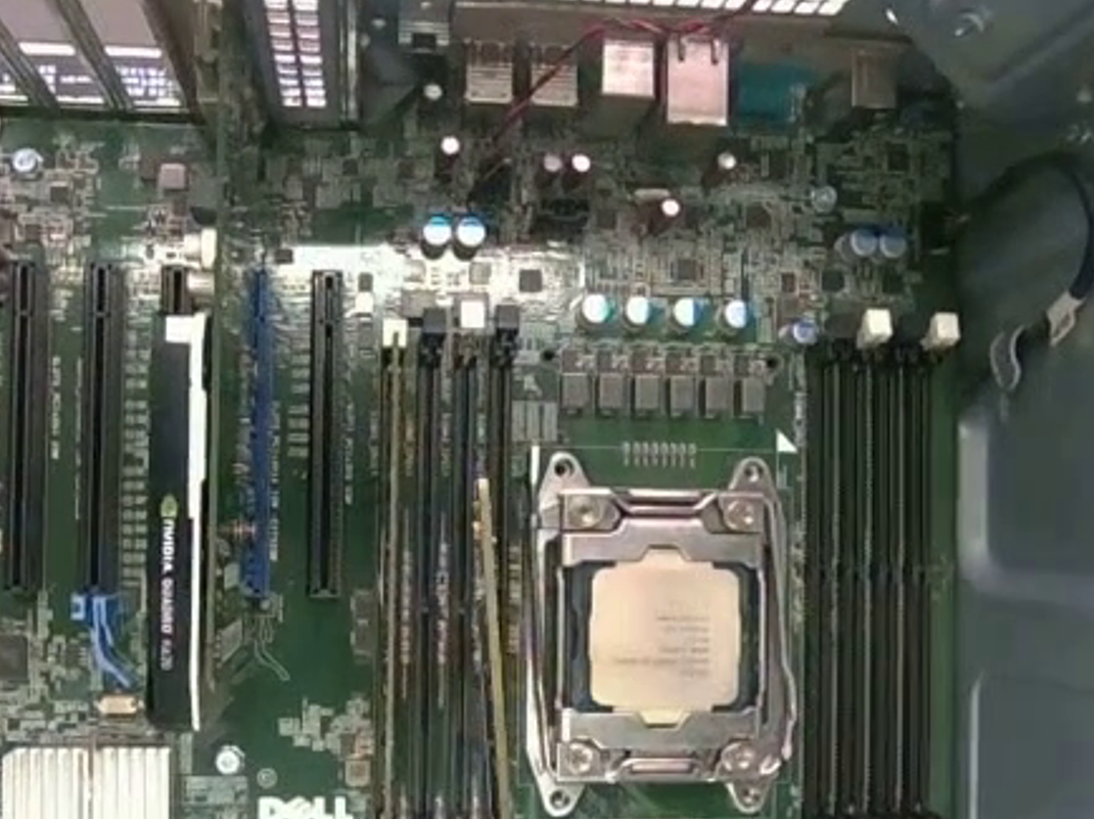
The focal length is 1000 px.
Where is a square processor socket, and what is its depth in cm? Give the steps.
Position in the image: (656, 613)
Endpoints: (660, 490), (660, 782)
Size in pixels = 782 - 490 = 292 px
Real size ≈ 8.3 cm
Depth = focal length * real size / size in pixels = 1000 * 8.3 / 292 = 28.4 cm
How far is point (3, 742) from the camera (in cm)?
27.2
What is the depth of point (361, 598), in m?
0.281
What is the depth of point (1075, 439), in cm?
25.4
